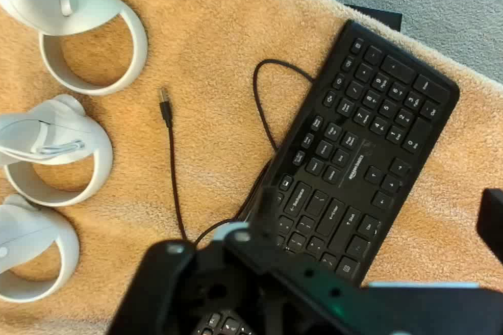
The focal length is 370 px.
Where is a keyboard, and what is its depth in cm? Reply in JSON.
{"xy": [381, 100], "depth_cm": 37.0}
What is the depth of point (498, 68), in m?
1.194
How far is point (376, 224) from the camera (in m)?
0.379
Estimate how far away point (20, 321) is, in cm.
38.4
